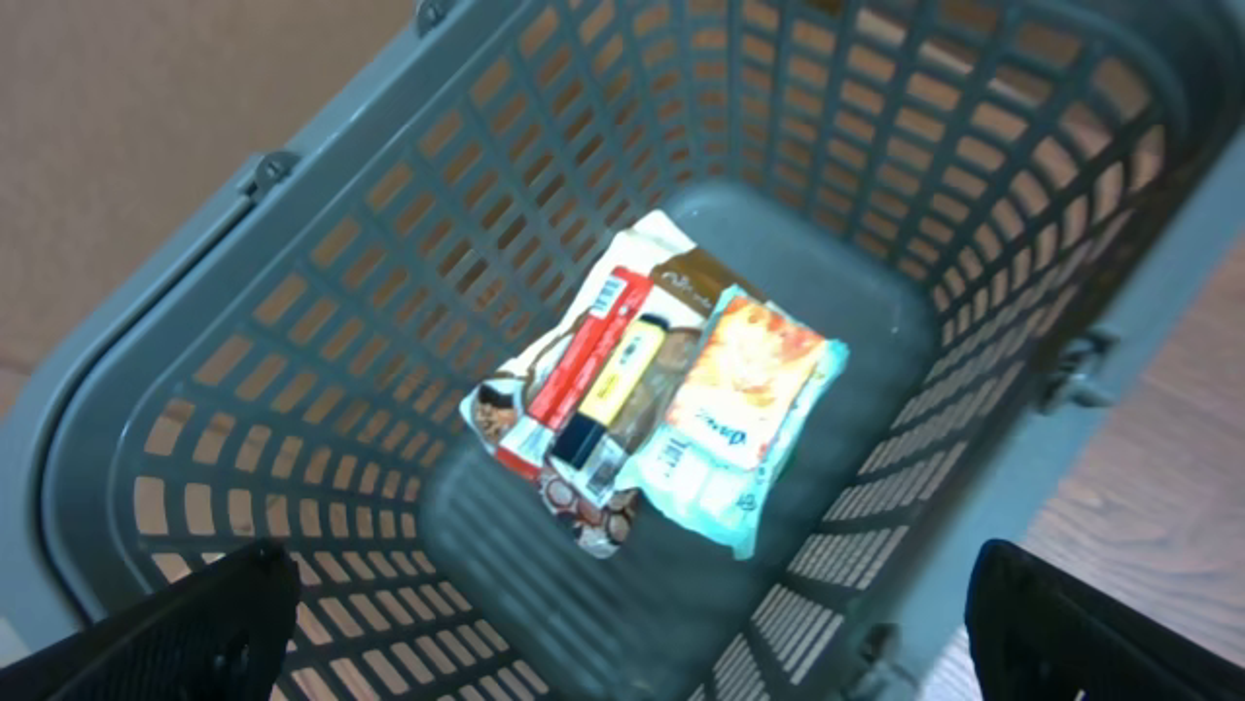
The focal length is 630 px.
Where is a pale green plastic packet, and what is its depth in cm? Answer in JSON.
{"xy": [707, 493], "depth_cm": 32.4}
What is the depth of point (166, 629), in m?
0.069
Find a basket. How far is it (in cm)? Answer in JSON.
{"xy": [930, 158], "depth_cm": 35.0}
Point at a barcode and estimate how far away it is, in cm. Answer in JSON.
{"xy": [615, 283], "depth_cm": 44.5}
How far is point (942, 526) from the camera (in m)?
0.174
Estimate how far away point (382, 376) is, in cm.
36.8
